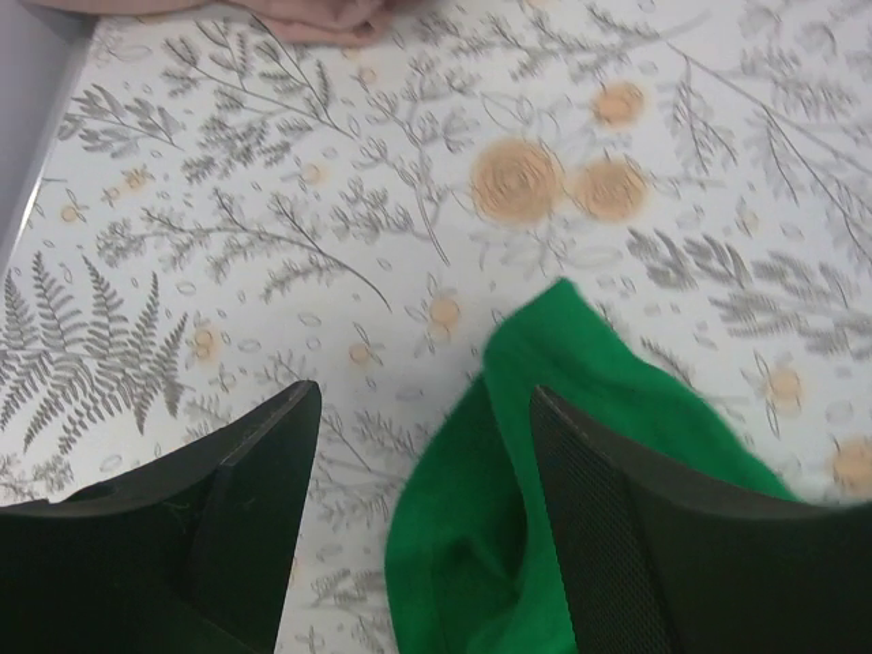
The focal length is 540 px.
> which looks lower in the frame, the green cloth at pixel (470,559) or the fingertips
In the frame, the green cloth at pixel (470,559) appears lower than the fingertips.
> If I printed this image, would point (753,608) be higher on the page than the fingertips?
No.
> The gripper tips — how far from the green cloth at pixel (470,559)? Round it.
Looks like 10 cm.
